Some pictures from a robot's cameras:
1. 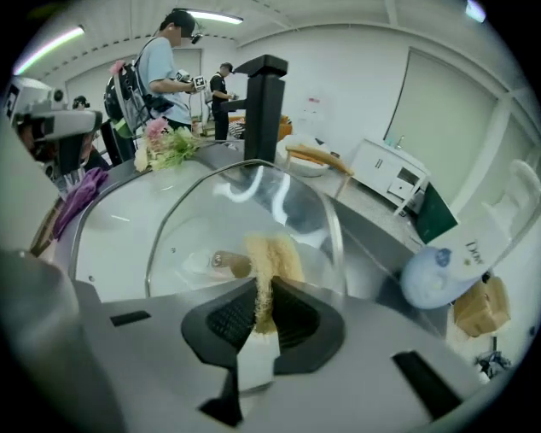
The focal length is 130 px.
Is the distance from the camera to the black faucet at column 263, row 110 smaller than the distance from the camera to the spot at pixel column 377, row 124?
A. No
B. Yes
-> B.
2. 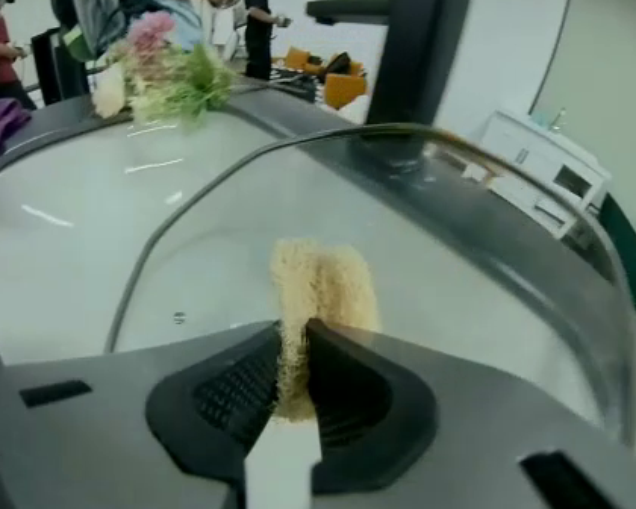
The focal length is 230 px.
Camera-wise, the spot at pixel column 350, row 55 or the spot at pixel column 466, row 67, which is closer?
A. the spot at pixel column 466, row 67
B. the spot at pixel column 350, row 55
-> A.
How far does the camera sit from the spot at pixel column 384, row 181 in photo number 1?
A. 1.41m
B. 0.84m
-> A.
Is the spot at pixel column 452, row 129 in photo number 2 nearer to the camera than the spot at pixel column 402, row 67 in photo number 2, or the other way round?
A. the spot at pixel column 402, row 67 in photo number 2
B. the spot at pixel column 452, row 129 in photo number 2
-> A.
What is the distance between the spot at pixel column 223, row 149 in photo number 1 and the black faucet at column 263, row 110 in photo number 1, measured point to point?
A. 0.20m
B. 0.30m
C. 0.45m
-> A.
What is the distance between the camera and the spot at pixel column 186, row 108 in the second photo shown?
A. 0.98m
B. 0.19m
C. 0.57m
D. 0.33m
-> B.
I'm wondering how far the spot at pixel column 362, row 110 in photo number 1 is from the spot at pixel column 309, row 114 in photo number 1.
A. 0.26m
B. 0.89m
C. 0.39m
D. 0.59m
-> B.
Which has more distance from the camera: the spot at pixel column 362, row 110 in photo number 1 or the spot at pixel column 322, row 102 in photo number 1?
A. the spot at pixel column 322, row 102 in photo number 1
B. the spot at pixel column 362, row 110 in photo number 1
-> A.
